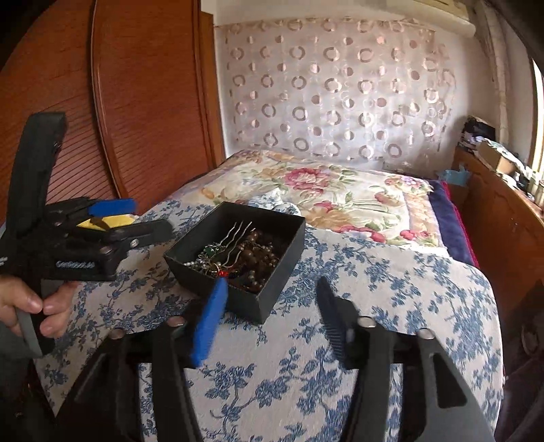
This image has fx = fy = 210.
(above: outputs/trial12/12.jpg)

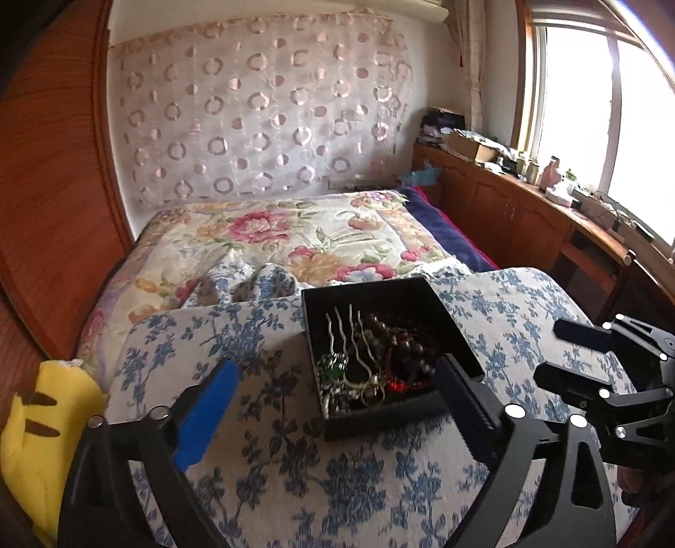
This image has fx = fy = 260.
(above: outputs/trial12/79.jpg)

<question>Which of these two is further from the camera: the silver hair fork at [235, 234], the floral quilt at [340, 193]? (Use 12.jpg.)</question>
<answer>the floral quilt</answer>
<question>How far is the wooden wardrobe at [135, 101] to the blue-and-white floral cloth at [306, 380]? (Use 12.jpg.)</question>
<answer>approximately 44.7 inches</answer>
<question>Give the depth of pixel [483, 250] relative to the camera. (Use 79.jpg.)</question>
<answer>approximately 58.7 inches</answer>
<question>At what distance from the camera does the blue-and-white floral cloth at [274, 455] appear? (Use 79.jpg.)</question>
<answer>approximately 6.8 inches</answer>
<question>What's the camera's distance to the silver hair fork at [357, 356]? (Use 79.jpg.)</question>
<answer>approximately 9.2 inches</answer>
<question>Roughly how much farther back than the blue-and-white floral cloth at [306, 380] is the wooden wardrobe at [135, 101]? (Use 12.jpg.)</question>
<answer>approximately 21.3 inches</answer>
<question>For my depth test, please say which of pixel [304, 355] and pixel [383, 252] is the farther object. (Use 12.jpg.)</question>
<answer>pixel [383, 252]</answer>
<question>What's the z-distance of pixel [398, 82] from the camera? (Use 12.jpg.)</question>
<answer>approximately 49.0 inches</answer>
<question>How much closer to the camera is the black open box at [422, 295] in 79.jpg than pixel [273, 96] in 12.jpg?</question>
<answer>60.3 inches</answer>
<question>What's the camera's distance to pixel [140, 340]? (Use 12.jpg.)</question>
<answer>approximately 2.5 inches</answer>
